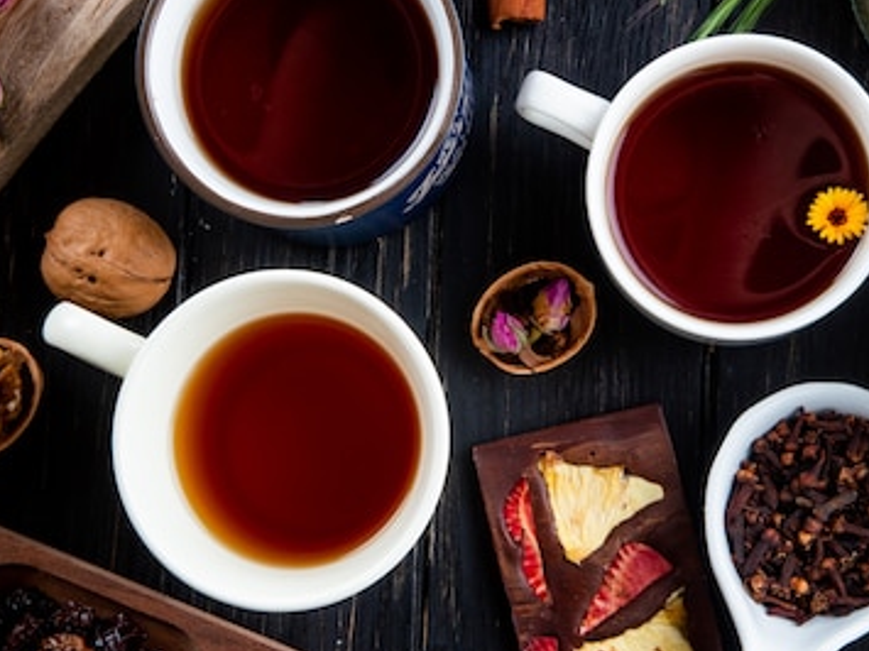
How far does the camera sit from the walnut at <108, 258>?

700 millimetres

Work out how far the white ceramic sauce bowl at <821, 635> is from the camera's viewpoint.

696 millimetres

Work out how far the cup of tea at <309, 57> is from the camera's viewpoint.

694 millimetres

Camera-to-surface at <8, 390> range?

712 millimetres

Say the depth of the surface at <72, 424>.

731 millimetres

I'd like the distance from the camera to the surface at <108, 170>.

734 millimetres

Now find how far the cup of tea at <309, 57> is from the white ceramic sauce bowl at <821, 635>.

221 millimetres

